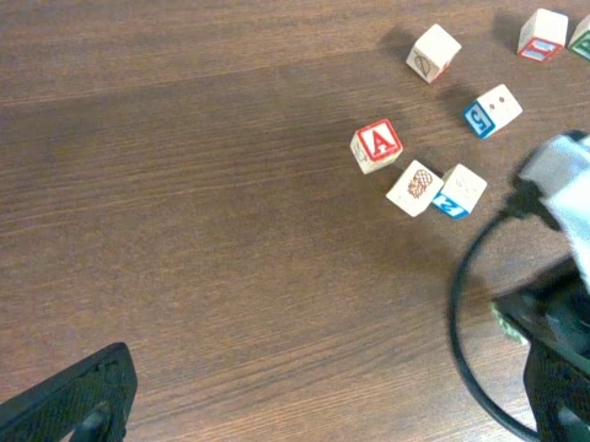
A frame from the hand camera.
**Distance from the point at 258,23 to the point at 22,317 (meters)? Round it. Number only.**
0.31

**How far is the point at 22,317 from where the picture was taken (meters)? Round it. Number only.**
0.31

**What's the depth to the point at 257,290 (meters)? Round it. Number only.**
0.32

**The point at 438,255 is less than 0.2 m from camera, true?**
no

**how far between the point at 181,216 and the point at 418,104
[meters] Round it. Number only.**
0.23

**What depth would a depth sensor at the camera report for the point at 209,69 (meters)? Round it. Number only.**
0.36

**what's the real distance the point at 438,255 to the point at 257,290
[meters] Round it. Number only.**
0.15

